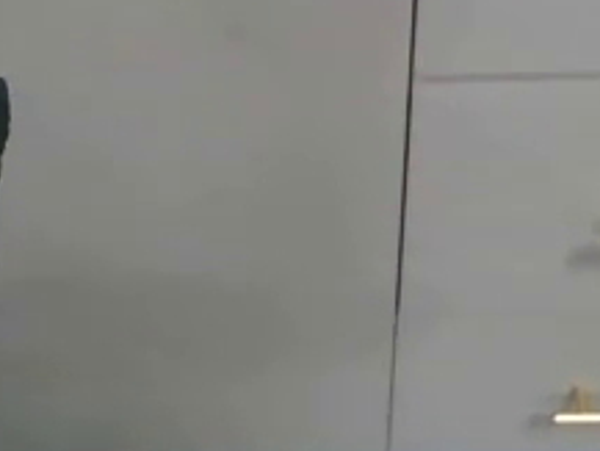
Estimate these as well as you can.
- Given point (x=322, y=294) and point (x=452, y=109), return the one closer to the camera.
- Point (x=452, y=109)
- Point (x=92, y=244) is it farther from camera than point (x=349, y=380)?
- No
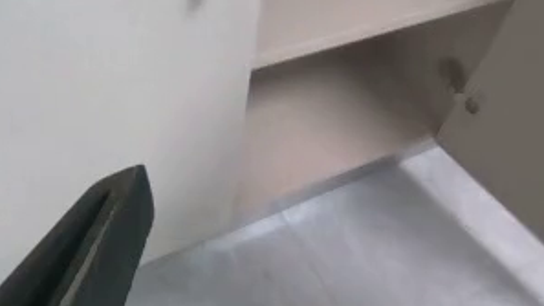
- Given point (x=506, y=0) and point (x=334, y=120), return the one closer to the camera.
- Point (x=506, y=0)
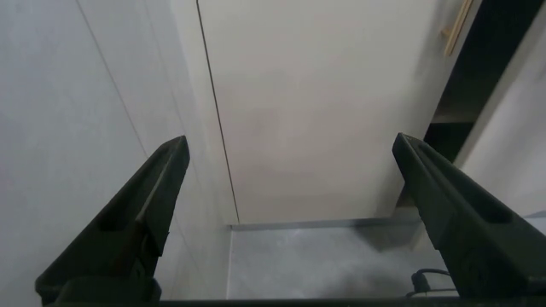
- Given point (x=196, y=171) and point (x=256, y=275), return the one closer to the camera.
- Point (x=196, y=171)
